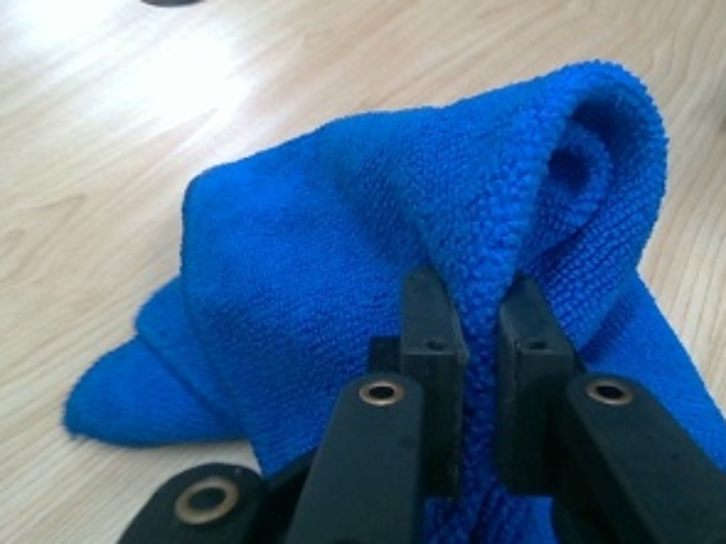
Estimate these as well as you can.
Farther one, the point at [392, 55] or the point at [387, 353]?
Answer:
The point at [392, 55]
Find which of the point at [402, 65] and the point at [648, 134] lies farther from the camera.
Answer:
The point at [402, 65]
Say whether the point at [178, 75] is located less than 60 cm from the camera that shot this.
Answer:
Yes
